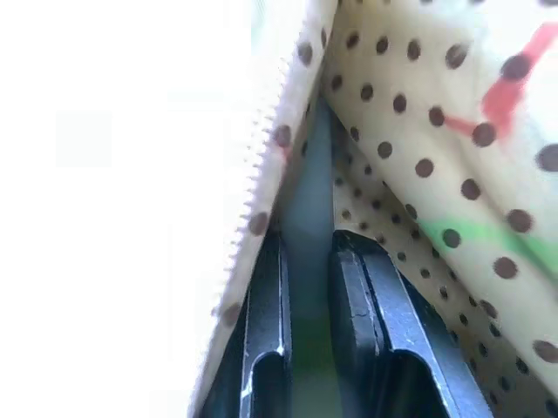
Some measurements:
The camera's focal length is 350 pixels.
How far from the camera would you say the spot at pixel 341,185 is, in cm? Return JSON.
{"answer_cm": 10.5}
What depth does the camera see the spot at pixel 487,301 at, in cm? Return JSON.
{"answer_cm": 6.3}
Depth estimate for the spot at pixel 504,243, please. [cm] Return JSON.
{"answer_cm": 6.1}
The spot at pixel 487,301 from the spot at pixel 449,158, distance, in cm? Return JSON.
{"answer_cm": 2.8}
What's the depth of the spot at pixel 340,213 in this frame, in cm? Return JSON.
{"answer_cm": 10.6}
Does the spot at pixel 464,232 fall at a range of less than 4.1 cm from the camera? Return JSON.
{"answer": false}
